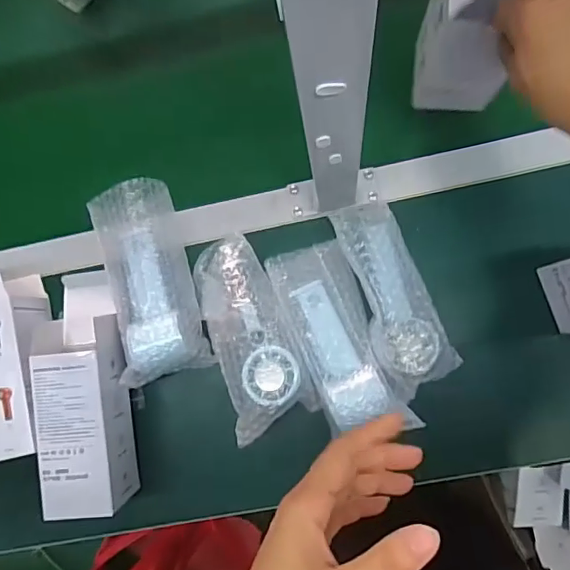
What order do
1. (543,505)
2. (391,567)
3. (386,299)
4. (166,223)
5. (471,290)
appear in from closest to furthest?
(391,567) → (386,299) → (166,223) → (471,290) → (543,505)

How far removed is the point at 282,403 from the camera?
493mm

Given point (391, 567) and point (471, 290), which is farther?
point (471, 290)

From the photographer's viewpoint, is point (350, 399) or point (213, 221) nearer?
point (350, 399)

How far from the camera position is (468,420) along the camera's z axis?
58.7 centimetres

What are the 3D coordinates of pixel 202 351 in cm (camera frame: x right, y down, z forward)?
(-8.6, 7.0, 54.0)

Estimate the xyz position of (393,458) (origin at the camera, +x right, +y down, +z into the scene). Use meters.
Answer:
(0.071, 0.113, 0.336)

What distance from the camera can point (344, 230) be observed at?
1.560 ft

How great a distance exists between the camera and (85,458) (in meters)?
0.501

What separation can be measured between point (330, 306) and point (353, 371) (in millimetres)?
69

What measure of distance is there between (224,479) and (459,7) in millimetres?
522

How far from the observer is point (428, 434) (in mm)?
601

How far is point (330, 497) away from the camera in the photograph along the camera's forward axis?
28.7cm

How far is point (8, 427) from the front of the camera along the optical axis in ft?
1.700

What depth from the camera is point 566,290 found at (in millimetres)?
480

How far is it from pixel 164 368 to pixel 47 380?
112 mm

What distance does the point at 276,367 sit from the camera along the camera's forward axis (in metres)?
0.499

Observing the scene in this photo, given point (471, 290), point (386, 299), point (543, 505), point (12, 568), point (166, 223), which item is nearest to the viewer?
point (386, 299)

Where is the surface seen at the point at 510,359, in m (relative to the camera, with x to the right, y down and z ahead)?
(0.250, 0.082, 0.570)

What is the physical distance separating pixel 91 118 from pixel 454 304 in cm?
60.1

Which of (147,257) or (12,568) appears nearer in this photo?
(147,257)

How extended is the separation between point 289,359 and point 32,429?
0.264 metres

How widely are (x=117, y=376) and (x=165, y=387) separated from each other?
0.068 meters
